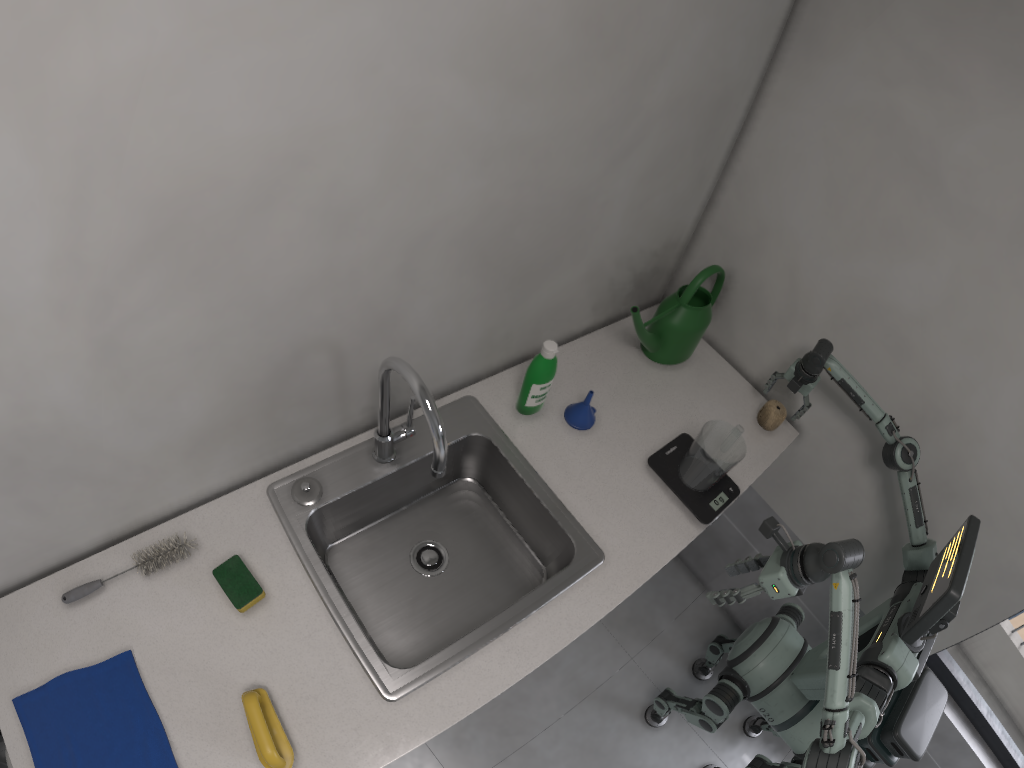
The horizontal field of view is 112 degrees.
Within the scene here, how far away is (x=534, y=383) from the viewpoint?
1161mm

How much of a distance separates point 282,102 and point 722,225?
4.088 ft

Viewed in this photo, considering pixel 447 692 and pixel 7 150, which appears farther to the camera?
pixel 447 692

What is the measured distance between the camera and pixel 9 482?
56.4 cm

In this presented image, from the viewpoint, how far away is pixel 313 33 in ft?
1.585

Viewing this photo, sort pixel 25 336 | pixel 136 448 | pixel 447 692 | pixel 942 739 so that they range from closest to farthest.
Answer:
pixel 25 336 → pixel 136 448 → pixel 447 692 → pixel 942 739

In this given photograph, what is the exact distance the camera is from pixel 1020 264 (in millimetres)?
744

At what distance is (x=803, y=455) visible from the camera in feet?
4.693

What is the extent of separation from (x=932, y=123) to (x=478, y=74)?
101.0 centimetres

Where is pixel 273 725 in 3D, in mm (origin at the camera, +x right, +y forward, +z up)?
(-395, 674, -566)

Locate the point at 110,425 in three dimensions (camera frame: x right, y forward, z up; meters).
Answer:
(-0.644, 0.664, -0.067)

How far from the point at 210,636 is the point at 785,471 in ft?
5.311

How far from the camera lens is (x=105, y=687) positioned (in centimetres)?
63.5

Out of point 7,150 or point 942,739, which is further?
point 942,739

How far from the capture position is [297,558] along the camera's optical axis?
0.914 metres

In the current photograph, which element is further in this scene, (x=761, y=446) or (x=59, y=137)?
(x=761, y=446)

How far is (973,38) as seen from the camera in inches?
24.52

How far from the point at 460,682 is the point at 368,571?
0.369 metres

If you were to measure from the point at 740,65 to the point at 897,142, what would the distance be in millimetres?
418

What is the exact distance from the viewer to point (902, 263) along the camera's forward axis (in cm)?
99.8

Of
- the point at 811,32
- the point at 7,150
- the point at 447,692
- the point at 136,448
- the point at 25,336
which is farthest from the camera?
the point at 811,32

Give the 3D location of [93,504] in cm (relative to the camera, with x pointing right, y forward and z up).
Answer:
(-77.4, 73.2, -22.3)

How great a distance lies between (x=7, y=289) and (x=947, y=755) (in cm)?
281.6
